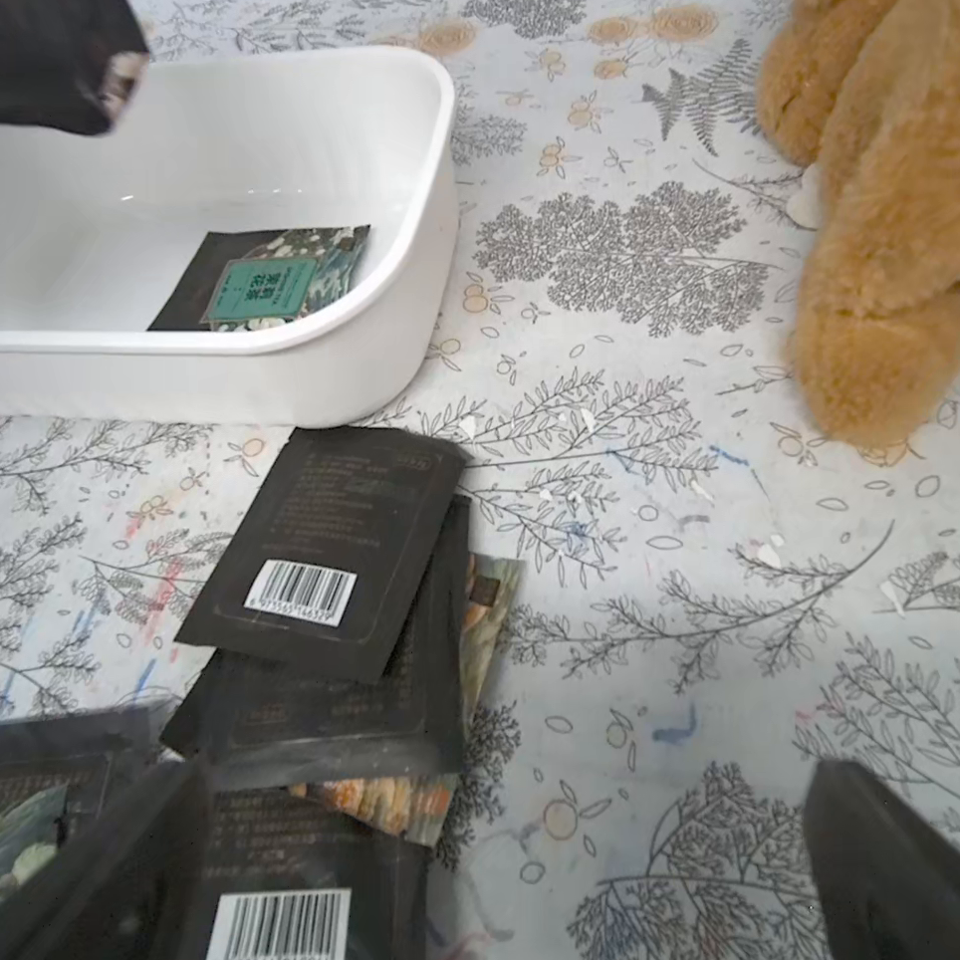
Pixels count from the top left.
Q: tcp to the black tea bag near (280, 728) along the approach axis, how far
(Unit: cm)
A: 7.2 cm
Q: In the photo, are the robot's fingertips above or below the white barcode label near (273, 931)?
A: above
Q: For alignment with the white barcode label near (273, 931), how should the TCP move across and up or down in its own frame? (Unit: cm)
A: 6.0 cm to the left, 9.7 cm down
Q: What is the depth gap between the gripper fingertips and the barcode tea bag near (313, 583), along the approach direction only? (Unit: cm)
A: 10.8 cm
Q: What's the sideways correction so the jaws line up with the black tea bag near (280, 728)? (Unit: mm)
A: 67 mm to the left
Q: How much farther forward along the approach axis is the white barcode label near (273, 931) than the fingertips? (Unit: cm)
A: 3.4 cm
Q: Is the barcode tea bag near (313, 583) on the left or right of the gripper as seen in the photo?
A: left
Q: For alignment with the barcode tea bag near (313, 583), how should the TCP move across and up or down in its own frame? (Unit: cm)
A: 6.4 cm to the left, 5.4 cm down
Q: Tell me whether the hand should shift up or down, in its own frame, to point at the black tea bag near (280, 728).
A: down
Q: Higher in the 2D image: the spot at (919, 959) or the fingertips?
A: the fingertips
